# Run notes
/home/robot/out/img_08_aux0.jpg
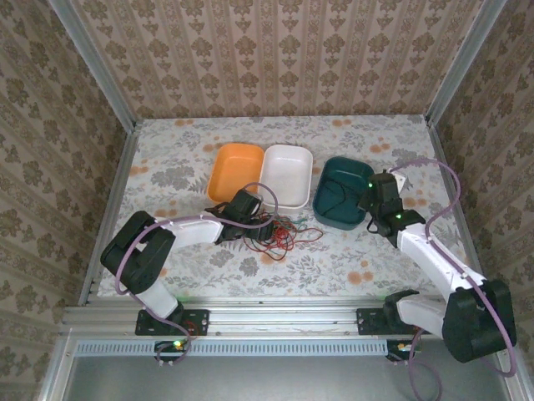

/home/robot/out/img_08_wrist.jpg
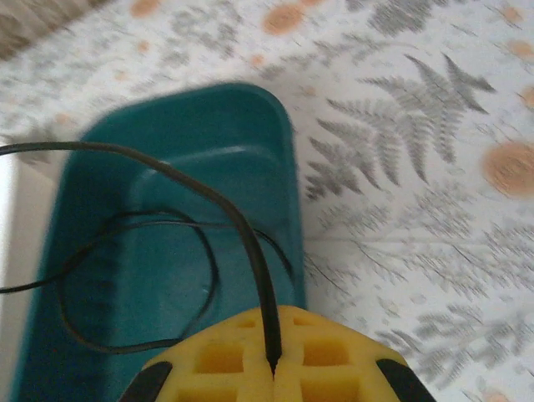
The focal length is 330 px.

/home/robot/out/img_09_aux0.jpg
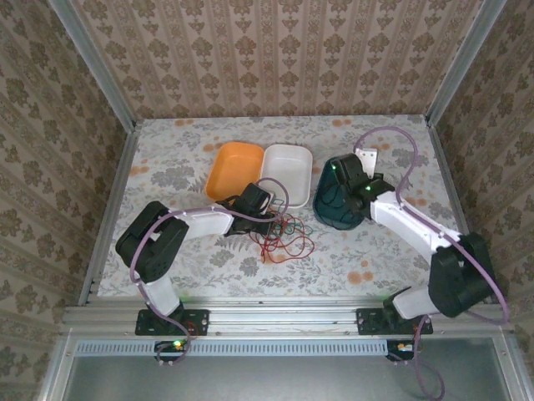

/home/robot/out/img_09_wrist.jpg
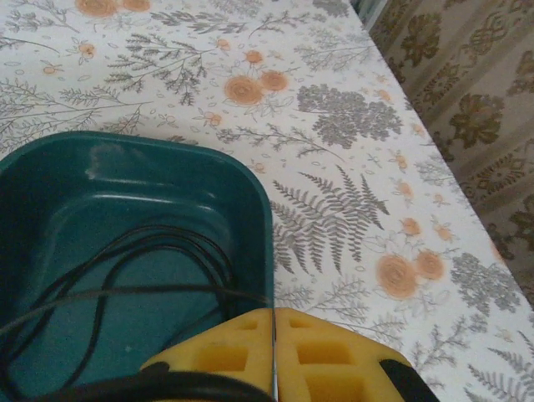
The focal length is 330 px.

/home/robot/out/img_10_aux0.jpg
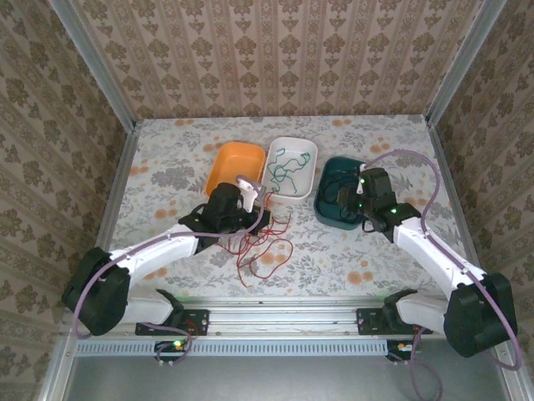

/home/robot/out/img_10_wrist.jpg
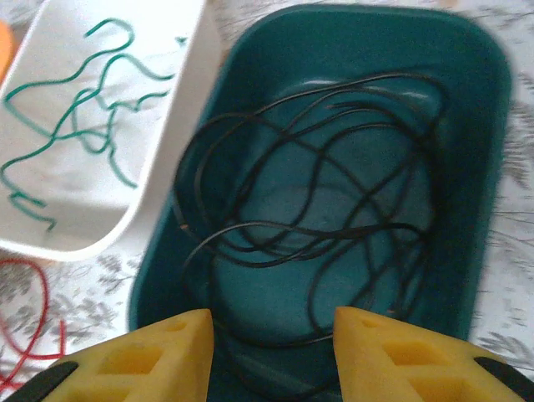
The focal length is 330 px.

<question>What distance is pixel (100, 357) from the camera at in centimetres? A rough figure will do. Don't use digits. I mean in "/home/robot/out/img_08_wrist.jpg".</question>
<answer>Twenty-two centimetres.</answer>
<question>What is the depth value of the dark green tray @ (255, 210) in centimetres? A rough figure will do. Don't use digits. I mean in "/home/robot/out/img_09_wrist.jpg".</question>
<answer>Twenty-two centimetres.</answer>
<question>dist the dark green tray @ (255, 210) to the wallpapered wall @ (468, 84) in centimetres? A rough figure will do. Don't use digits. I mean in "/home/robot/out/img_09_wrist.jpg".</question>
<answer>Thirty-four centimetres.</answer>
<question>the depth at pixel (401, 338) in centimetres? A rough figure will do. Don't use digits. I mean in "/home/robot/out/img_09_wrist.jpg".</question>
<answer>Twenty-seven centimetres.</answer>
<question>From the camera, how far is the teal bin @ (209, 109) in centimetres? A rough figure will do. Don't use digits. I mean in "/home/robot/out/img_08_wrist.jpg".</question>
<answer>Twenty-three centimetres.</answer>
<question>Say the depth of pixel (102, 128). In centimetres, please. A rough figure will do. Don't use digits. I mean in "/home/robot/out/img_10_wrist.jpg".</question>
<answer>Thirty centimetres.</answer>
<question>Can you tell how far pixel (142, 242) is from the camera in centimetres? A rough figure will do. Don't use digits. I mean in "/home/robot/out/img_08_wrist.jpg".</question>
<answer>Twenty-six centimetres.</answer>
